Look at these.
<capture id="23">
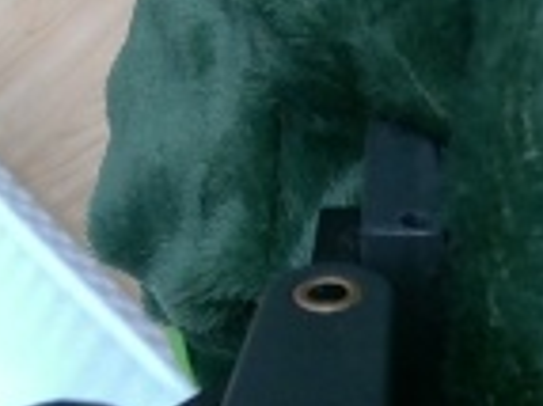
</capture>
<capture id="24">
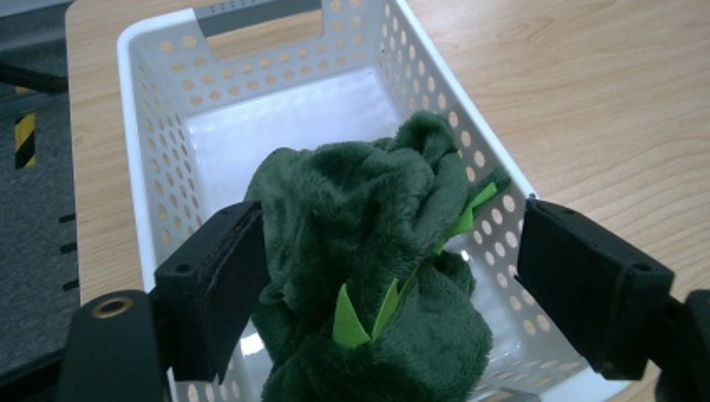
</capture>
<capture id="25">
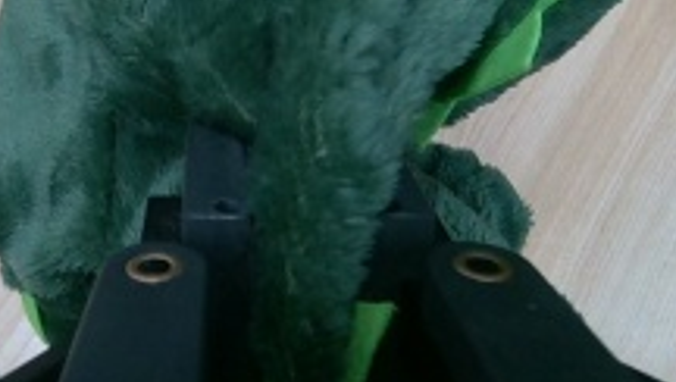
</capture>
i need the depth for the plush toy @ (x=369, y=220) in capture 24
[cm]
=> 13.2 centimetres
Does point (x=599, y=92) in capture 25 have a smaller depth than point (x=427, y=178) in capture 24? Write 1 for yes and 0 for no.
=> 0
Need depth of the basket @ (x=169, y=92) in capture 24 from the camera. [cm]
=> 24.8 centimetres
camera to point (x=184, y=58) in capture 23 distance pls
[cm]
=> 12.9 centimetres
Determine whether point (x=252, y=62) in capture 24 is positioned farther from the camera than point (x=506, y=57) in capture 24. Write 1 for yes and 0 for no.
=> 0
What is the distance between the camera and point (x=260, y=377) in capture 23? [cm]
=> 6.5 centimetres
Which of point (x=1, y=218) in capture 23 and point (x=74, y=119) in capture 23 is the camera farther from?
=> Point (x=74, y=119) in capture 23
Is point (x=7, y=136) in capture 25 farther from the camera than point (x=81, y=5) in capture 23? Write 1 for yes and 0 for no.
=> 0
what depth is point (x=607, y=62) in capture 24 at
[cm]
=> 30.6 centimetres
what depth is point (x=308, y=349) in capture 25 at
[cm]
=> 7.7 centimetres
